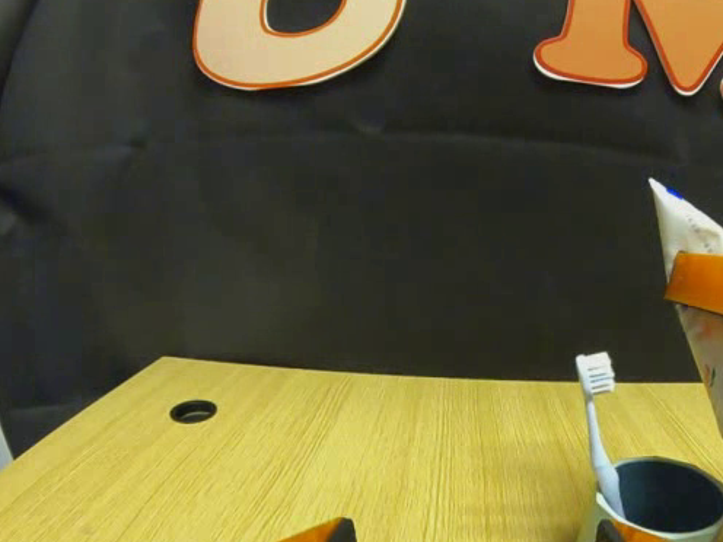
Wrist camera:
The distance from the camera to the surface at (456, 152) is 46.9 centimeters.
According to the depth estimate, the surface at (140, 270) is 58.9 centimeters from the camera.
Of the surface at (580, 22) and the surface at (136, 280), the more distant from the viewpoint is the surface at (136, 280).
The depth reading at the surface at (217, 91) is 50.3 centimeters.
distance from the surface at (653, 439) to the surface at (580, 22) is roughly 51.6 centimeters
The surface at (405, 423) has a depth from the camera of 45.3 centimeters.
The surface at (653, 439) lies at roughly 37.7 centimeters from the camera.
